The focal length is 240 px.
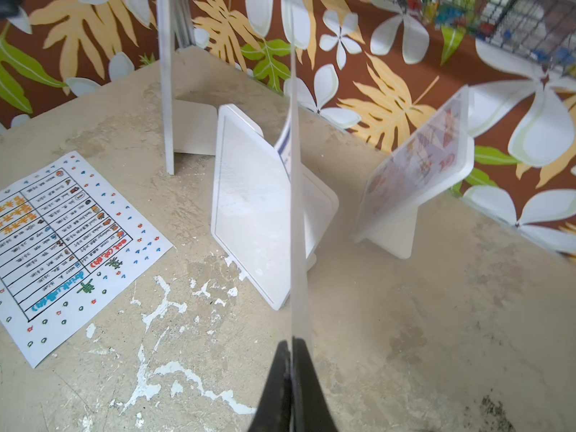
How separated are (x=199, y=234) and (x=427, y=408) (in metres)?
0.408

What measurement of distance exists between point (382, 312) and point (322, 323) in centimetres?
9.8

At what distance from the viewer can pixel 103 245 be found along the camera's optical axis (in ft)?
1.281

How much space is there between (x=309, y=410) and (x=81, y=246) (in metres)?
0.465

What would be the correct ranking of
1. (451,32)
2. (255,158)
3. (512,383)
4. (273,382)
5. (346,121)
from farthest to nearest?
(346,121) > (451,32) > (512,383) > (255,158) > (273,382)

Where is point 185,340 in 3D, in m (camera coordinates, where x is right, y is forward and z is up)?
(-0.141, 0.336, -0.160)

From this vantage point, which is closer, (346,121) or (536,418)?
(536,418)

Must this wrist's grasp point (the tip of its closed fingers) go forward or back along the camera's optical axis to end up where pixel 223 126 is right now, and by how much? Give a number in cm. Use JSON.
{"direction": "forward", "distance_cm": 17.8}

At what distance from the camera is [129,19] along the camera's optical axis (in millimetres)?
616

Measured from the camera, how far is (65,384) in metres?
0.301

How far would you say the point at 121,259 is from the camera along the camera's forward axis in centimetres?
38.2

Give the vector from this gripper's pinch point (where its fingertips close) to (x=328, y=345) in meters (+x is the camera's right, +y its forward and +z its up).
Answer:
(0.057, 0.253, -0.122)

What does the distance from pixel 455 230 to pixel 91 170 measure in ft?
2.320

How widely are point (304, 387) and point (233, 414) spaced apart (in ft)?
0.992

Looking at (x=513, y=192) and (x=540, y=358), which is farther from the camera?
(x=513, y=192)

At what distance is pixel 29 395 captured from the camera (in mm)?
293

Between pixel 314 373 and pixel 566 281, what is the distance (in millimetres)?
622

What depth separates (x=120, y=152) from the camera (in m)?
0.491

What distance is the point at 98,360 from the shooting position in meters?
0.316

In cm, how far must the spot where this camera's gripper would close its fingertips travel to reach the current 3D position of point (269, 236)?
21.0

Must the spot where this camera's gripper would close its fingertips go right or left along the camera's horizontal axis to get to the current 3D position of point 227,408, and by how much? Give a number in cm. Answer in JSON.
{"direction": "left", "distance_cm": 7.7}

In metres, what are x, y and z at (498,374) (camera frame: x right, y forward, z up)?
(0.306, 0.350, -0.215)

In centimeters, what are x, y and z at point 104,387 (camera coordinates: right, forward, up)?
(-22.9, 30.3, -19.8)

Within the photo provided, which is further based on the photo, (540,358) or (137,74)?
(137,74)

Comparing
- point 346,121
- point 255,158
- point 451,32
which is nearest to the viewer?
point 255,158

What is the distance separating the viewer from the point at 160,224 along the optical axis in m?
0.419

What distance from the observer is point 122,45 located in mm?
634
